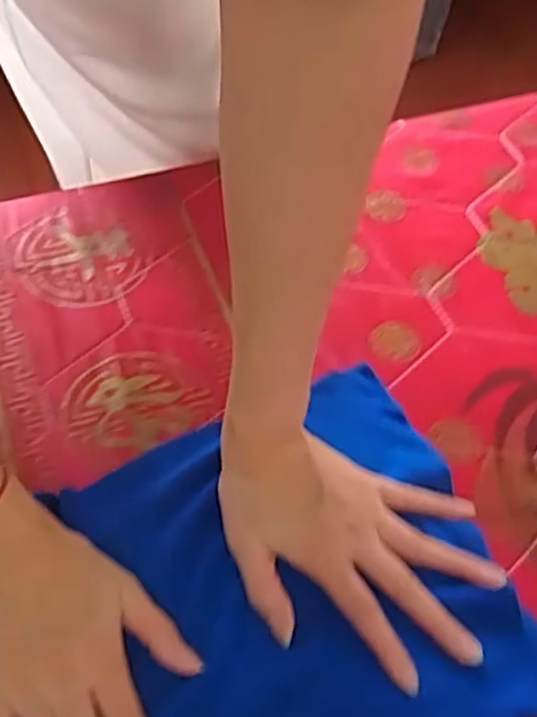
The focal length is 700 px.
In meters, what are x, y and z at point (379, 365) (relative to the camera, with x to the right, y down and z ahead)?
(0.079, 0.008, 0.530)

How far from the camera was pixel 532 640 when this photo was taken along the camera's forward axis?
399mm

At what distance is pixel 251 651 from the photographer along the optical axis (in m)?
0.374

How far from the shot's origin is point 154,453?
455mm

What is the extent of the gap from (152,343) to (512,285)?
0.943 feet

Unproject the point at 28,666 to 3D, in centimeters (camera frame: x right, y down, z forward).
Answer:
(-12.5, 16.0, 33.3)

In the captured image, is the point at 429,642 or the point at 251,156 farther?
the point at 429,642

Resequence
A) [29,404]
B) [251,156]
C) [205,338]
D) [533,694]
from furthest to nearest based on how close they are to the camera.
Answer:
[205,338] > [29,404] > [533,694] > [251,156]

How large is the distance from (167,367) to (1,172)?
0.798m

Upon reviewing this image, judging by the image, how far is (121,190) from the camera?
613mm

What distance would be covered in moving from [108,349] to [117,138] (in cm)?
29.2

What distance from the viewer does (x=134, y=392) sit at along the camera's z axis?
0.483 metres

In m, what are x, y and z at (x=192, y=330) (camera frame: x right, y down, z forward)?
(-0.058, -0.019, 0.523)

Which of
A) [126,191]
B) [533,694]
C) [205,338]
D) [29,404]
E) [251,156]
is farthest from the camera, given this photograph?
[126,191]

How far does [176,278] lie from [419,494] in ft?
0.824

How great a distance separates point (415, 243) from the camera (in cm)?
61.4

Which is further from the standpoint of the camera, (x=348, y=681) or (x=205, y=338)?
(x=205, y=338)

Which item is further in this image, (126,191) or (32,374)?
(126,191)

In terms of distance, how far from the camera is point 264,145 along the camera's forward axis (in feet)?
1.087

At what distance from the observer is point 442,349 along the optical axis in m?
0.544

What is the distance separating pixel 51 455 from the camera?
17.48 inches

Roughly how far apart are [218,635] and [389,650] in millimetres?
96

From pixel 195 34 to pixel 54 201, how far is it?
168mm
